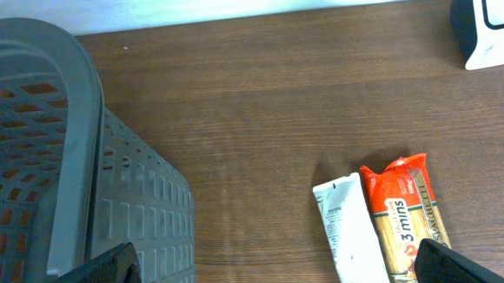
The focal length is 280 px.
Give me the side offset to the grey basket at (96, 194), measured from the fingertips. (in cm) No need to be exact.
Left 10 centimeters

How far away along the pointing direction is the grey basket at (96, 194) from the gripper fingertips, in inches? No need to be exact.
About 2 inches

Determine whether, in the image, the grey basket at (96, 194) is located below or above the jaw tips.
Above

